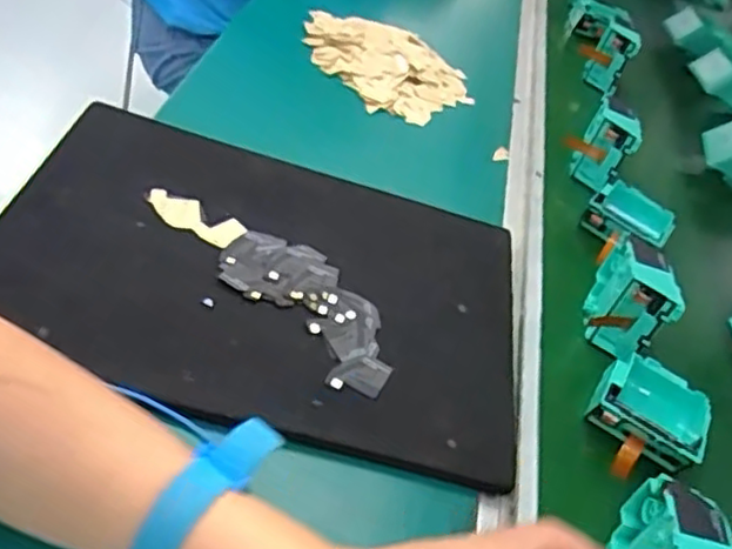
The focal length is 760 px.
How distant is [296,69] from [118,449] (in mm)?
782

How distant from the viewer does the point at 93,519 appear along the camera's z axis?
334 mm

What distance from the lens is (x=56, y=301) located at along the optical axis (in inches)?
17.63

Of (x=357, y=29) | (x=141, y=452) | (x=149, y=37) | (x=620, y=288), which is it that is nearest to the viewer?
(x=141, y=452)

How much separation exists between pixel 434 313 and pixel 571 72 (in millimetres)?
559

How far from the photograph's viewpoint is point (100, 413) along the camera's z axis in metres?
0.34

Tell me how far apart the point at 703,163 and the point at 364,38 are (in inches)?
16.07

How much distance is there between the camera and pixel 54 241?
1.580ft

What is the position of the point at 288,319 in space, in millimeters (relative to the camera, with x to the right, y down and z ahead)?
(-49, 29, 489)

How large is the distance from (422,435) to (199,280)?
17.3 cm

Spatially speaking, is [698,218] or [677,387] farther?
[698,218]

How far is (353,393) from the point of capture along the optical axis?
460 millimetres

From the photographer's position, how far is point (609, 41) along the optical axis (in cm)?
90.9

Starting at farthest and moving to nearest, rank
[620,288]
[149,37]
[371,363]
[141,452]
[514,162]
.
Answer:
1. [149,37]
2. [514,162]
3. [620,288]
4. [371,363]
5. [141,452]

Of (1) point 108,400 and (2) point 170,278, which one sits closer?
(1) point 108,400

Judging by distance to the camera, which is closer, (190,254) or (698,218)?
(190,254)

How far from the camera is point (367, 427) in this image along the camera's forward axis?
1.460ft

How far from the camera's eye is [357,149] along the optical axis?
106.4 centimetres

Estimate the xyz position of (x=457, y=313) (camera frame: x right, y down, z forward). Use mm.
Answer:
(65, 28, 532)

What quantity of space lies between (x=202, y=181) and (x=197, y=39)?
59.7cm

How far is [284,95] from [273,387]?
0.70 metres

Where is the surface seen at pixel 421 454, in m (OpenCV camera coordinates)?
(0.033, 0.105, 0.439)

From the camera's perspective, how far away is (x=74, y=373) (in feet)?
1.14
